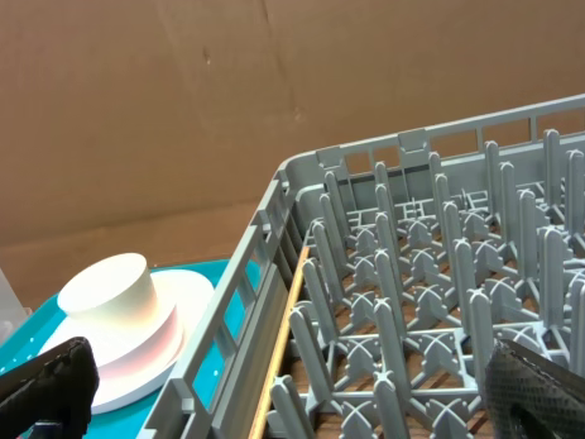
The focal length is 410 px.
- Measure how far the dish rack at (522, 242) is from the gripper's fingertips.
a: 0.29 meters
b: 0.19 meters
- a
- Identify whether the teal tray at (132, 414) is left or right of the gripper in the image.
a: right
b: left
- b
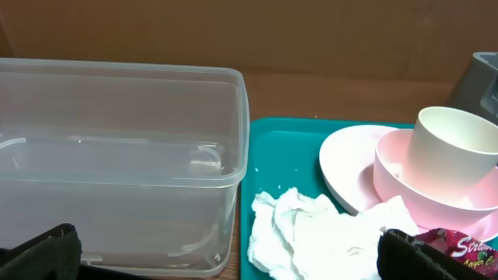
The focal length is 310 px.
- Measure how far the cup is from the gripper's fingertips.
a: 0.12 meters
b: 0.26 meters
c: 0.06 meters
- b
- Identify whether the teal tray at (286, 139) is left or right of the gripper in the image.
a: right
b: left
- a
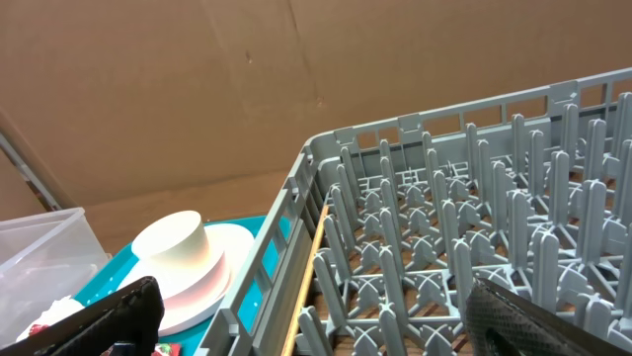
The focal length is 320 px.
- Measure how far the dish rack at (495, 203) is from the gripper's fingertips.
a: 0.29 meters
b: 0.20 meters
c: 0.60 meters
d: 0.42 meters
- a
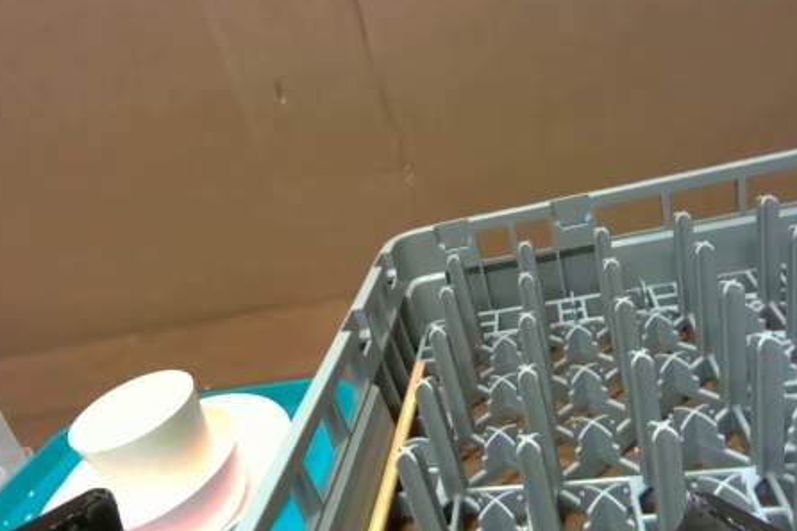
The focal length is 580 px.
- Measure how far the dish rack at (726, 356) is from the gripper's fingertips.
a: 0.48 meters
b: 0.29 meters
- b
